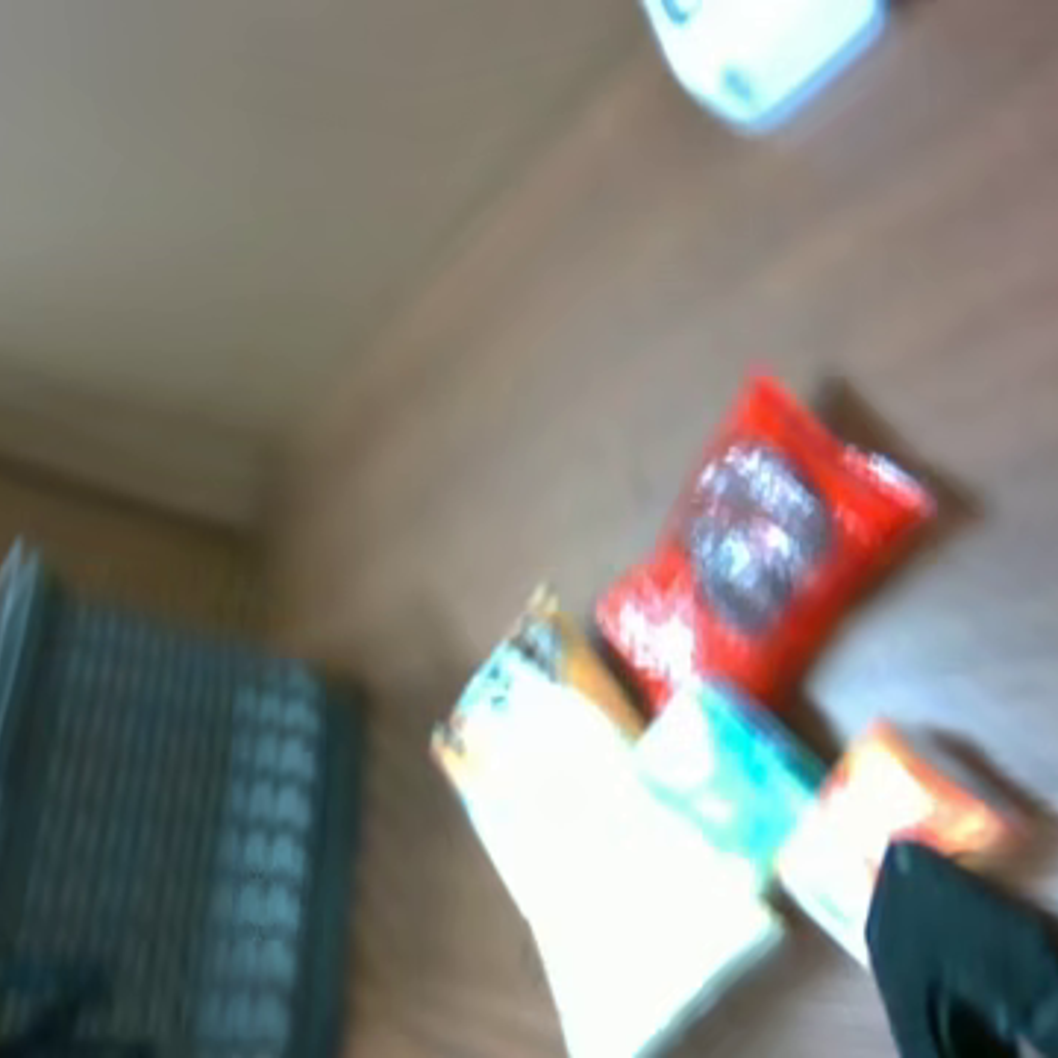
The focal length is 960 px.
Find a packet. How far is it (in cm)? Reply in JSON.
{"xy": [803, 509], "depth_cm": 38.8}
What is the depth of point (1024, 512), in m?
0.34
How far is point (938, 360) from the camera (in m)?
0.39
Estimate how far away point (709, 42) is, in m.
0.47
